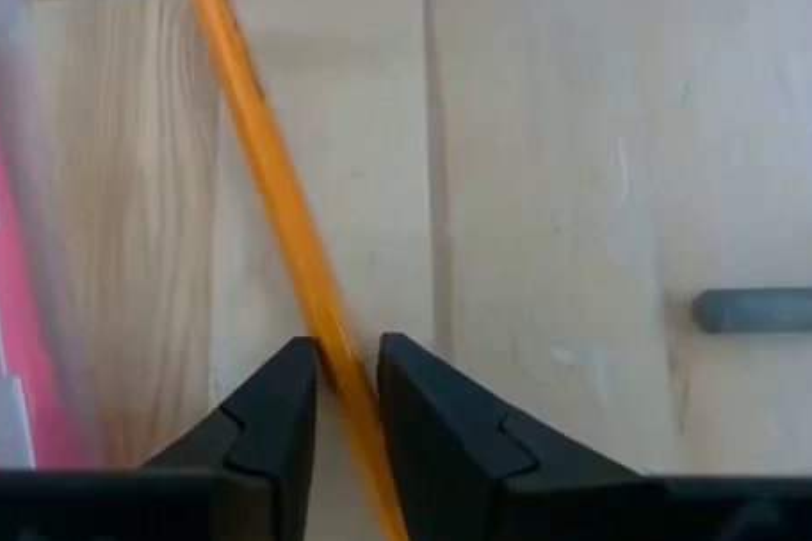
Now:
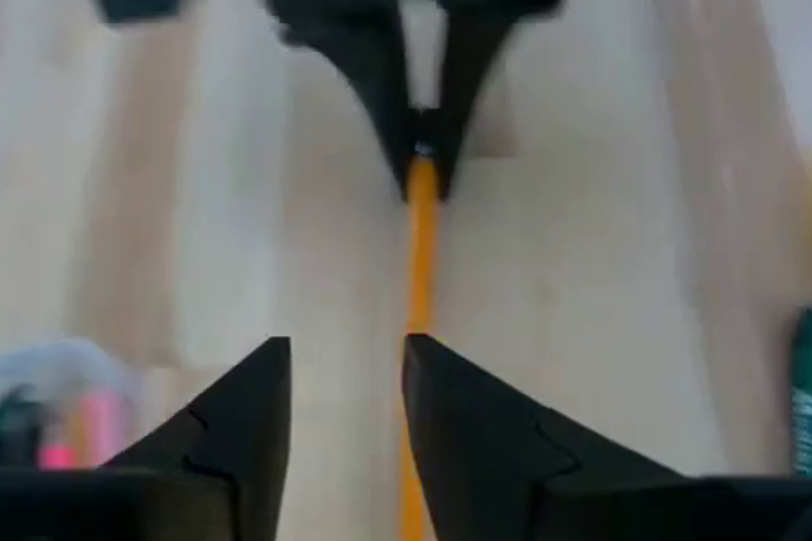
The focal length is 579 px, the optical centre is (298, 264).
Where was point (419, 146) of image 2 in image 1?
out of view
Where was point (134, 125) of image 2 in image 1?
out of view
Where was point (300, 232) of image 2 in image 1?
out of view
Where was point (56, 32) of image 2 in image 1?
out of view
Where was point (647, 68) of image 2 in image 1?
out of view
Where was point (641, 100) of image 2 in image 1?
out of view
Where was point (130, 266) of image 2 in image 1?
out of view
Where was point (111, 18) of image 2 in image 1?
out of view
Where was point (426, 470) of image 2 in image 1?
on the gripper
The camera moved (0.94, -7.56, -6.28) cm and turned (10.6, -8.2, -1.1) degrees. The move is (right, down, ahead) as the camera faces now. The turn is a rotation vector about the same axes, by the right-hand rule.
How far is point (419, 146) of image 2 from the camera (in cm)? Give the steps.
Match in image 1: out of view, so can't triangulate
Depth by eye ~ 19.0 cm
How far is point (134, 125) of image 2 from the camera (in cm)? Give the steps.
Match in image 1: out of view, so can't triangulate
Depth by eye ~ 25.1 cm
